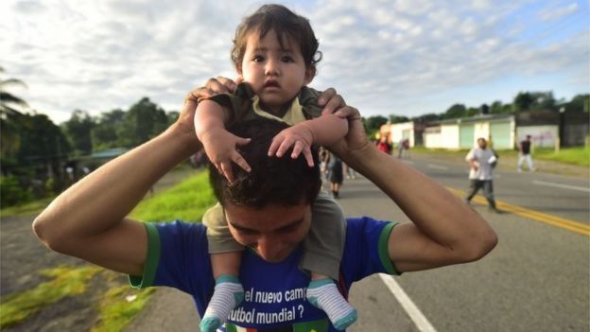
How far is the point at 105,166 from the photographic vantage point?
5.27 ft

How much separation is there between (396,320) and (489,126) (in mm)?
44640

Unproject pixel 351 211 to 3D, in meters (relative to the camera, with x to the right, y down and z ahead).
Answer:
(1.40, 1.13, 10.58)

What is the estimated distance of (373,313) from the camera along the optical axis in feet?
15.1

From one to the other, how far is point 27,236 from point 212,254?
12850 millimetres

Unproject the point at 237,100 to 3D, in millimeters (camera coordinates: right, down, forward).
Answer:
(-225, -256, 1673)

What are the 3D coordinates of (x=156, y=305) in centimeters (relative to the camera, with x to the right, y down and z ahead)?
(-169, 170, 521)

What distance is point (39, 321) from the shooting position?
16.7ft

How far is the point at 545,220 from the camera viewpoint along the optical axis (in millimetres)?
8859

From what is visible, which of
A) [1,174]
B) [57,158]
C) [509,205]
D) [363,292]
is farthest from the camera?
[57,158]

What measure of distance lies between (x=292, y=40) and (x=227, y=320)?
127 centimetres

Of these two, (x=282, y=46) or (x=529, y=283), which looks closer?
(x=282, y=46)

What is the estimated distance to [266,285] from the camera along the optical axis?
67.9 inches

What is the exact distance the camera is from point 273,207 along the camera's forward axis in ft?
4.74

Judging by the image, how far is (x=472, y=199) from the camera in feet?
39.5

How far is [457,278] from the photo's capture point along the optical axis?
5.65 m

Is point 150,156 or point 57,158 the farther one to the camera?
point 57,158

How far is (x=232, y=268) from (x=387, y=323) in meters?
3.09

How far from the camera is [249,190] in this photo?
54.9 inches

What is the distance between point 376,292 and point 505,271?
1.92 metres

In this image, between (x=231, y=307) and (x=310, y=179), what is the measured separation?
0.60 m

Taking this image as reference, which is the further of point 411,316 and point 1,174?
point 1,174

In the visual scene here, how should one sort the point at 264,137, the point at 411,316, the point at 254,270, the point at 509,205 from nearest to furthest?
the point at 264,137 < the point at 254,270 < the point at 411,316 < the point at 509,205
